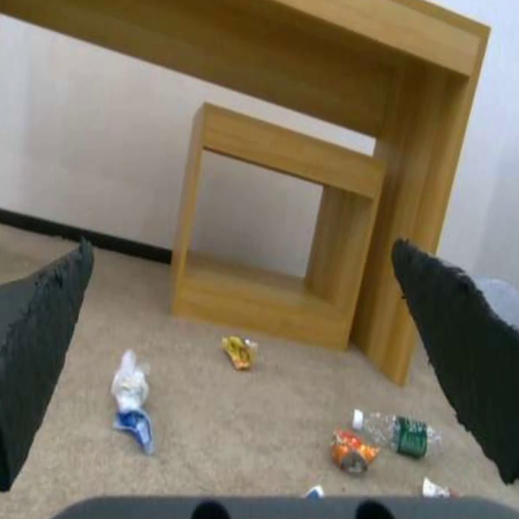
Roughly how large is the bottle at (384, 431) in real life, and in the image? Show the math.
Actual size: about 18.1 cm
Endpoints: (352, 423), (436, 444)
Size in the image = sqrt((436 - 352)^2 + (444 - 423)^2) = 87 px
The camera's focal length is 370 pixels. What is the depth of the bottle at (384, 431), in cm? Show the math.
Depth = focal length * actual size / size in the image = 370 * 18.1 / 87 = 77.0 cm
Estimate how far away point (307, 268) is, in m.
1.503
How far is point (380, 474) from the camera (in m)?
0.686
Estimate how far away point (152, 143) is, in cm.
148.5
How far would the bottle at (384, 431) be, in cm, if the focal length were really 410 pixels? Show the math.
Depth = focal length * actual size / size in the image = 410 * 18.1 / 87 = 85.3 cm
